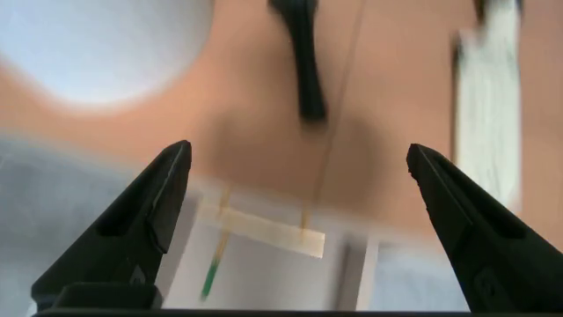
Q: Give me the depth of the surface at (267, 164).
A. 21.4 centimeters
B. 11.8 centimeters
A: A
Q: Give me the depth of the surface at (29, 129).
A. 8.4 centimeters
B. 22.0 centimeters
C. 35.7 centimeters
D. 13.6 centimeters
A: B
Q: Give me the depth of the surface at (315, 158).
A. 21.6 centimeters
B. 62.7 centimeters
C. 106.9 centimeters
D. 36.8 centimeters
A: A
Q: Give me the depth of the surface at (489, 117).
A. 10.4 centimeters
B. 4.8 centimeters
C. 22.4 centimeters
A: C
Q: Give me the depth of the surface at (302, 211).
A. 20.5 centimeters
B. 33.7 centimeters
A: A
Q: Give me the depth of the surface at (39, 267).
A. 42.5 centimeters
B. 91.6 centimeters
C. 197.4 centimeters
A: B
